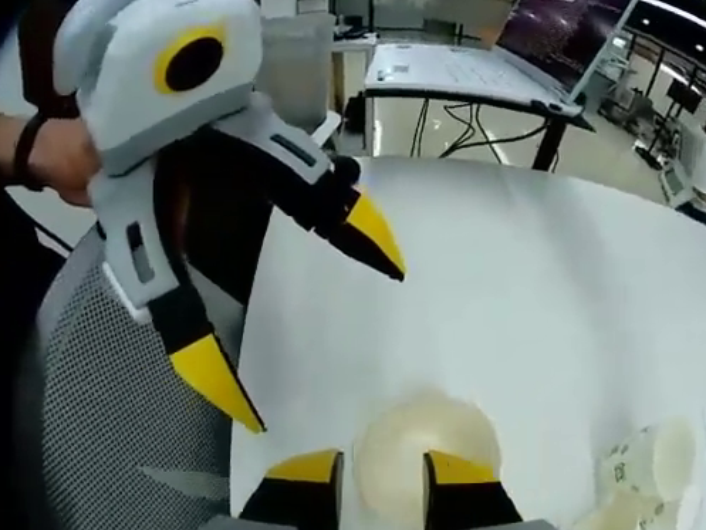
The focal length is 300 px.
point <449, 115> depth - 2247 mm
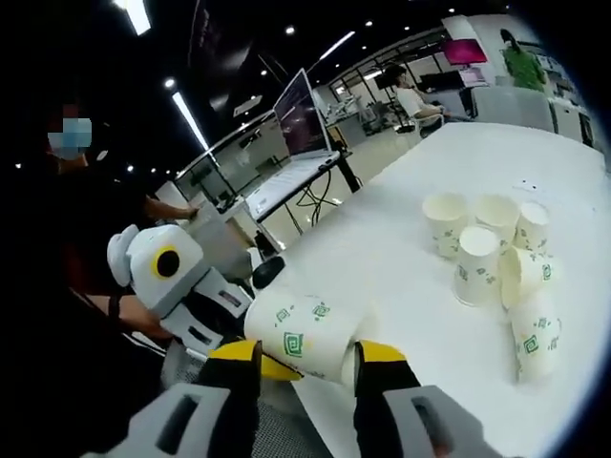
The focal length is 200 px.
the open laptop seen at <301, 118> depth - 489 mm
